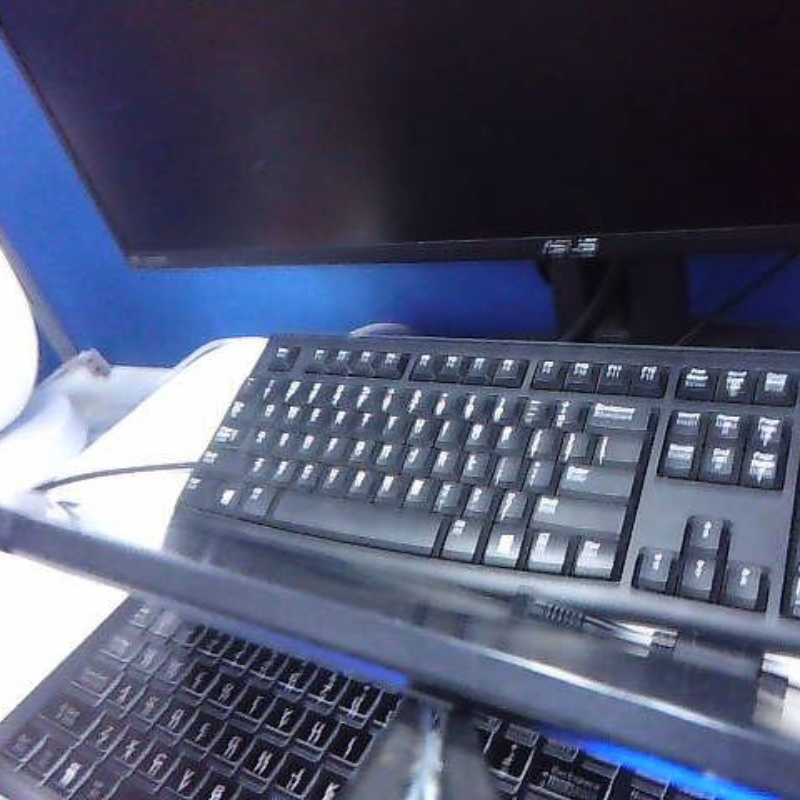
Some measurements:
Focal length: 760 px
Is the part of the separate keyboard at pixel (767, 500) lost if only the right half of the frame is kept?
no
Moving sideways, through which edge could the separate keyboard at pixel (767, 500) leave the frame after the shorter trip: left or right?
right
